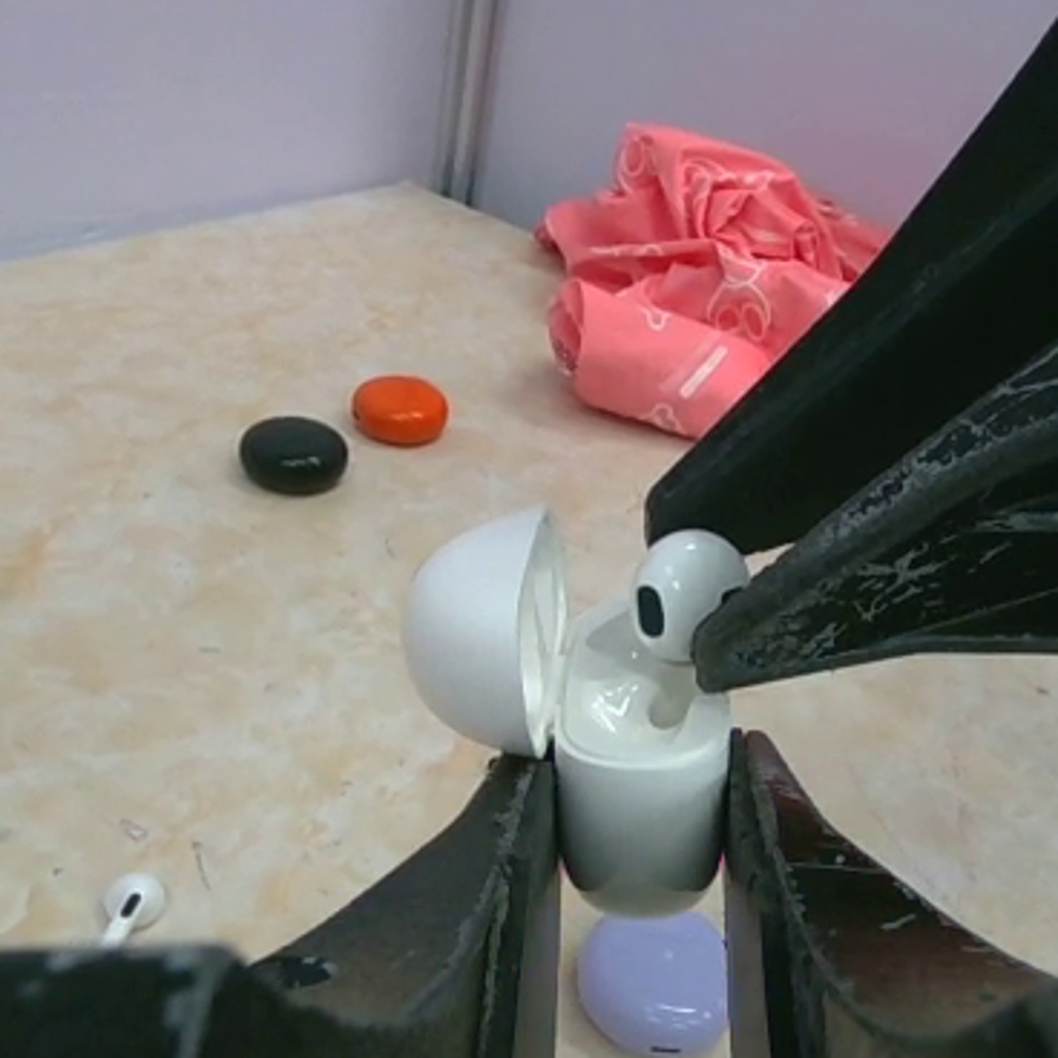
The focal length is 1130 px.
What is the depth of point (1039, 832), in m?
0.444
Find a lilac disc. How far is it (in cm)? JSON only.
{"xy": [648, 973], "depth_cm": 32.6}
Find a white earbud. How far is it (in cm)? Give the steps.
Location: (688, 576)
Endpoints: (643, 639), (719, 538)
Span in the image = sqrt((719 - 643)**2 + (639 - 538)**2) = 126 px
True span ~ 1.5 cm
Depth = focal length * true span / span in the image = 1130 * 1.5 / 126 = 13.5 cm
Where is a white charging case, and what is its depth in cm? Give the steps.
Location: (527, 682)
Endpoints: (446, 543), (715, 869)
Span in the image = sqrt((715 - 446)**2 + (869 - 543)**2) = 423 px
True span ~ 4.9 cm
Depth = focal length * true span / span in the image = 1130 * 4.9 / 423 = 13.1 cm
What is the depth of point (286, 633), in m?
0.441
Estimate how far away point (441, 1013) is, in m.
0.063
